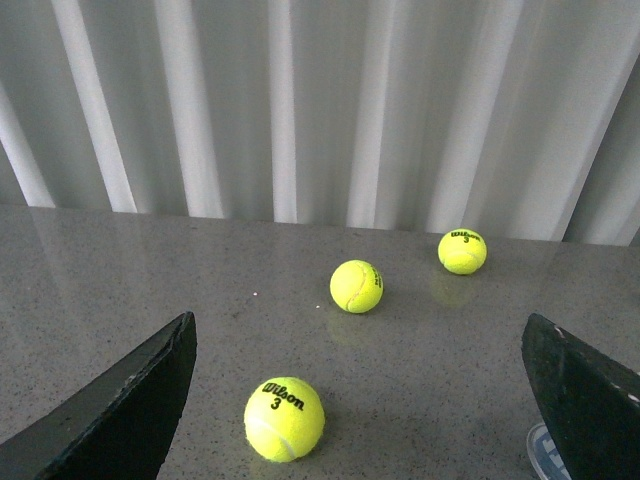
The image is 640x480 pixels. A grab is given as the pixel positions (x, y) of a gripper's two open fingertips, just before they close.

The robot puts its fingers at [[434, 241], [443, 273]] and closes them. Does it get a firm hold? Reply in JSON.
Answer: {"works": false, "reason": "slips"}

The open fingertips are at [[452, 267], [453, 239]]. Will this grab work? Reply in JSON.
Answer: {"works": true}

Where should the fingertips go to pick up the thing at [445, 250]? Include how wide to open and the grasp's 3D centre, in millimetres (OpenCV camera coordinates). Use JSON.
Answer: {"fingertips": [[435, 249], [489, 258]], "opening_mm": 79, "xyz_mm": [214, 12, 598]}

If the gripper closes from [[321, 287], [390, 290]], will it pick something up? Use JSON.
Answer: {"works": true}

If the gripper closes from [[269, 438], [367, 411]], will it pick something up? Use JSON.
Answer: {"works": false, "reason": "finger_hits_object"}

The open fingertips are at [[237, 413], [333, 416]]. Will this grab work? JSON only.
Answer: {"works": true}

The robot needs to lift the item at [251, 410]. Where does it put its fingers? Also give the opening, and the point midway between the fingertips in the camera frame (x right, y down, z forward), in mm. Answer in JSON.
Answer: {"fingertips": [[233, 422], [336, 421]], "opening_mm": 88, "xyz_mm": [-29, 151, 340]}

